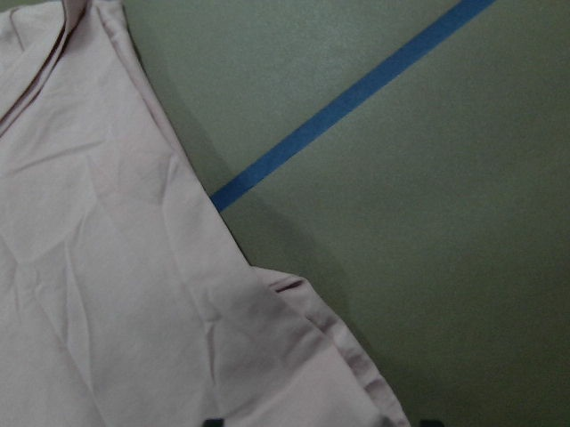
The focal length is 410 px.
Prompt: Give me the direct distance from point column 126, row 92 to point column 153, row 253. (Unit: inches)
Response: Best guess: 3.7 inches.

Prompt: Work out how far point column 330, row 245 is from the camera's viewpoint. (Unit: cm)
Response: It's about 18.2 centimeters away.

